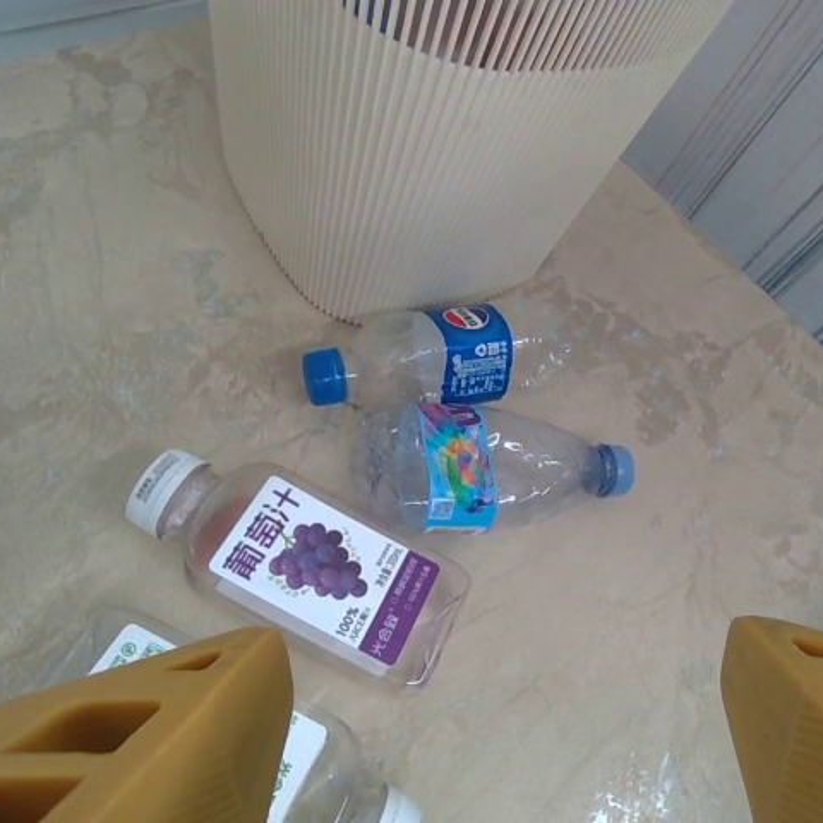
> Setting something down next to the grape-juice bottle at [268, 544] but not between the blue-labelled bottle at [477, 352] and the grape-juice bottle at [268, 544], which side of the grape-juice bottle at [268, 544] should it go, right or left?
left
> If the image were flipped so that left becomes right, which side of the blue-labelled bottle at [477, 352] would the grape-juice bottle at [268, 544] be on, right or left?
right
